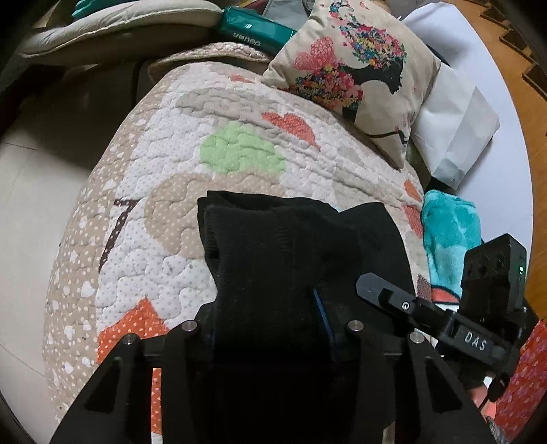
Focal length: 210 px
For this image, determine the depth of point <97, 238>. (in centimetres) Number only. 12.1
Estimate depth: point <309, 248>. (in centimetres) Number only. 12.0
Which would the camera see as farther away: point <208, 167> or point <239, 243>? point <208, 167>
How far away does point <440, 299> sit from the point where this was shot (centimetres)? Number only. 28.6
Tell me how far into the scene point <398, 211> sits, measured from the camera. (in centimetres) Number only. 35.0
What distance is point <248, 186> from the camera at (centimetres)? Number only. 19.4
